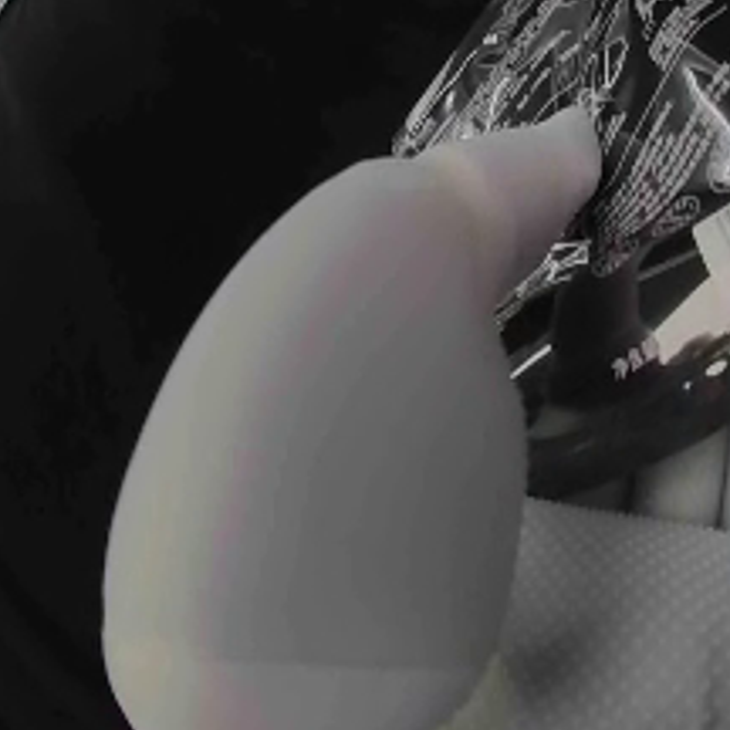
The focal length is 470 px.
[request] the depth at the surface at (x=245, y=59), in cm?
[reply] 77.9 centimeters, roughly.
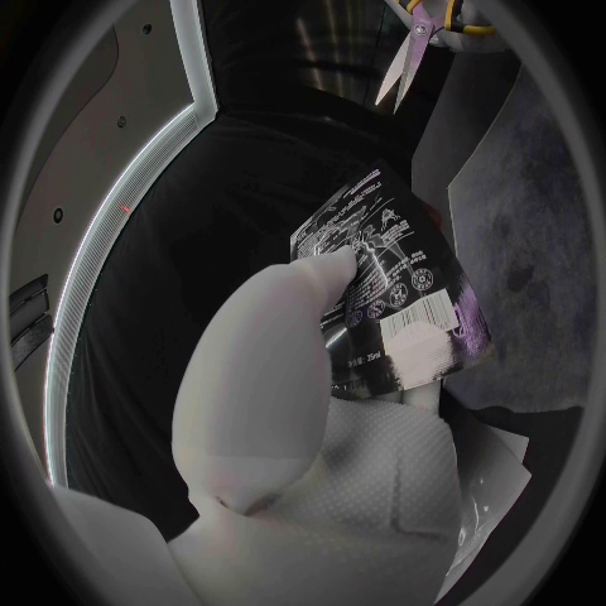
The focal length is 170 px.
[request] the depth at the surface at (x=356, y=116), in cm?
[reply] 85.8 centimeters, roughly.
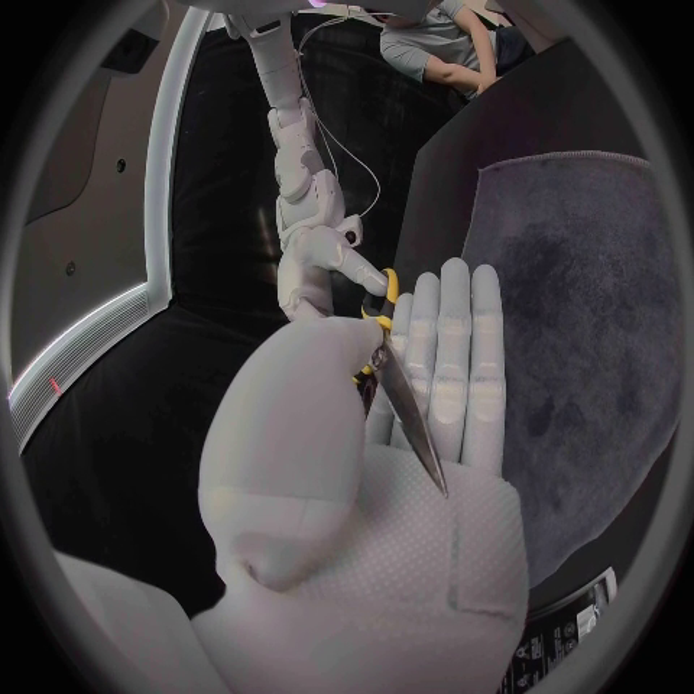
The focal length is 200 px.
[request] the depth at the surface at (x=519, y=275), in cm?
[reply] 15.9 centimeters, roughly.
